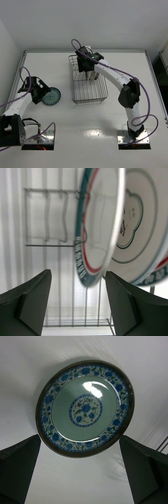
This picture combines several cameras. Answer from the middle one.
- the white plates at 133,220 distance along gripper axis: 6.8 cm
- the white plates at 133,220 offset left or right: right: 7.4 cm
